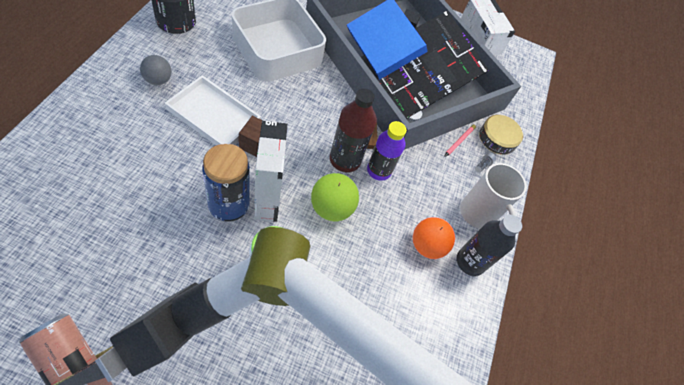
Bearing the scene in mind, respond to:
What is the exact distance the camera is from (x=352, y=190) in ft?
2.546

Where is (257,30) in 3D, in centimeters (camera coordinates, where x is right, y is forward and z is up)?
(-18.7, 102.5, 36.0)

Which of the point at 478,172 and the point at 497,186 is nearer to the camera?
the point at 497,186

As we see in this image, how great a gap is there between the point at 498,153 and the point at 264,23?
1.924ft

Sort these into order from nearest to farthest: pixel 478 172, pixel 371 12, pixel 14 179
1. pixel 14 179
2. pixel 478 172
3. pixel 371 12

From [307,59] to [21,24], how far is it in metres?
1.521

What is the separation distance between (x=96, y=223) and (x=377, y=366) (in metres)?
0.575

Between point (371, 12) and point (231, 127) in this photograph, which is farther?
point (371, 12)

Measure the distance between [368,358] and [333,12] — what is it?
35.33 inches

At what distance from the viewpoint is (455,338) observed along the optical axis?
752 mm

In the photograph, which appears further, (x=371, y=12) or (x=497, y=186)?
(x=371, y=12)

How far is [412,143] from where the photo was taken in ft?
3.030

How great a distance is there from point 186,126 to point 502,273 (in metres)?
0.641

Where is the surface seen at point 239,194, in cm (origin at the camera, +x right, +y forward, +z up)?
(-15.9, 71.7, -0.3)

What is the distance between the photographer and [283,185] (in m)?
0.841

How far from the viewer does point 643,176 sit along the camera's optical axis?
1.992 m

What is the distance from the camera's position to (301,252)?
1.445 ft

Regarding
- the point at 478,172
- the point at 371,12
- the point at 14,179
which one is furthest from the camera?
the point at 371,12

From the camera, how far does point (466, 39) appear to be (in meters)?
1.007

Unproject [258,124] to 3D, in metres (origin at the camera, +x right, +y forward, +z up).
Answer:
(-0.152, 0.840, 0.123)

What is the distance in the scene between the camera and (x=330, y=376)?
0.691m

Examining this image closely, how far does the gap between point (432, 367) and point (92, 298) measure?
552 mm

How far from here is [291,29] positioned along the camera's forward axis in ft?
3.427
